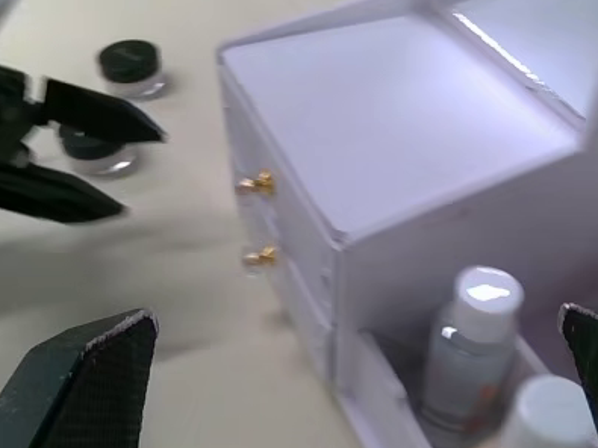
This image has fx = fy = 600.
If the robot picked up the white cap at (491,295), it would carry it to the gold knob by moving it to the left in the frame.
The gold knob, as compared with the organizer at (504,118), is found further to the left in the image.
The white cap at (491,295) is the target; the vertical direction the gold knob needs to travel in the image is down.
